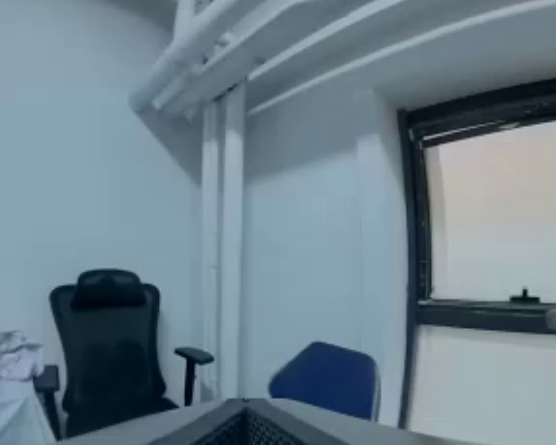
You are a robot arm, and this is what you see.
| the spot at pixel (389, 191) depth estimate | 1.11 m |
| the blue chair at pixel (325, 376) z distance from camera | 0.90 m |
| camera range to the spot at pixel (477, 379) | 1.00 m |
| distance between the spot at pixel (436, 140) and the blue chair at pixel (325, 376) | 1.05 m |
| range the spot at pixel (98, 136) to the spot at pixel (389, 191) | 1.36 m |
| Euclidean the spot at pixel (102, 34)–the spot at pixel (94, 111) | 0.49 m |
| 3D dist the spot at pixel (228, 308) to the spot at pixel (477, 379) | 1.10 m |
